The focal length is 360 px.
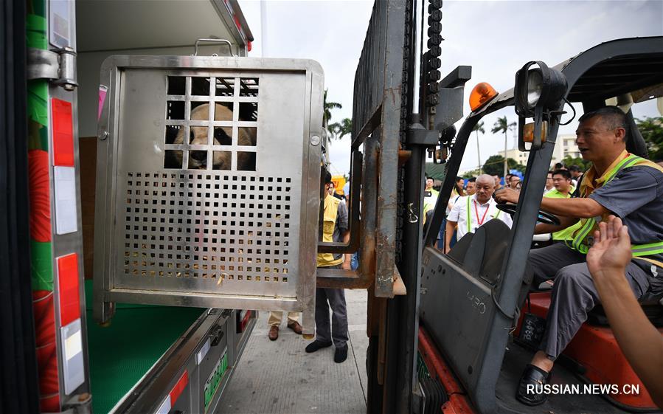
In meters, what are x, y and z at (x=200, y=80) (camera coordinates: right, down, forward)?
(-0.65, -0.62, 1.76)

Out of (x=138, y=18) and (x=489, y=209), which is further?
(x=489, y=209)

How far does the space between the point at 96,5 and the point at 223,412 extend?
349 centimetres

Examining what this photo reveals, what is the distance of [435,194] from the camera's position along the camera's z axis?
23.2 feet

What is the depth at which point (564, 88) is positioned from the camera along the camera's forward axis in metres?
1.42

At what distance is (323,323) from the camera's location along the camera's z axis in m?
4.18

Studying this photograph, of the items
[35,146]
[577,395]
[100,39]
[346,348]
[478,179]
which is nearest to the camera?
[35,146]

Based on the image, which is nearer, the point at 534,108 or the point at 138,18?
the point at 534,108

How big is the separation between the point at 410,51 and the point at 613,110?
123cm

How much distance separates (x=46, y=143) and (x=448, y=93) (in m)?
1.70

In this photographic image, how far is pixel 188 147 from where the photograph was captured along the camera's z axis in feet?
4.85

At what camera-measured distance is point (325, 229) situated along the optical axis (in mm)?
4055

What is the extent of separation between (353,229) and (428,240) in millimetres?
955

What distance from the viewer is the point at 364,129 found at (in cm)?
204

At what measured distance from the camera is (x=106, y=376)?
5.49 feet

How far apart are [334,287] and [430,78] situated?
3.75 ft

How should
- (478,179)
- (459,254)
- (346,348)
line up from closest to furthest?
(459,254) < (346,348) < (478,179)

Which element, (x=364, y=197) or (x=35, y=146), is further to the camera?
(x=364, y=197)

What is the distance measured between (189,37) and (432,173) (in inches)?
262

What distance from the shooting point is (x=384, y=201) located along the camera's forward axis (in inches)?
59.4

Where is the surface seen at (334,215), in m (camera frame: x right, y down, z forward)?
(0.03, 0.09, 4.04)

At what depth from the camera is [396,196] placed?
1521mm

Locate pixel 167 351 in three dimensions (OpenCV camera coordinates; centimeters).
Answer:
(-85, 75, 185)
